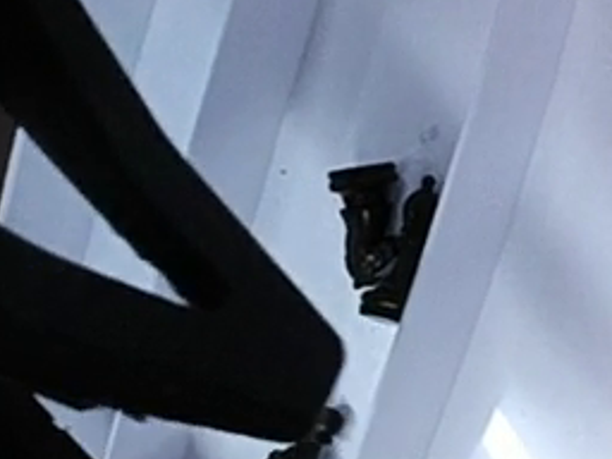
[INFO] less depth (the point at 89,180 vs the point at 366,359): point at 89,180
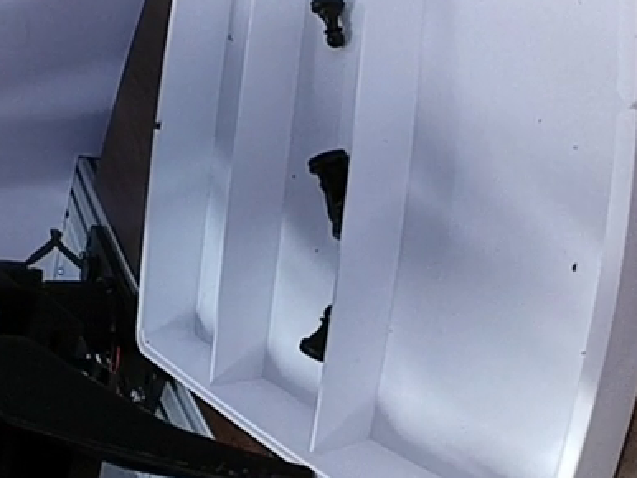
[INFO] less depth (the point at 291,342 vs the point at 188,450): point at 188,450
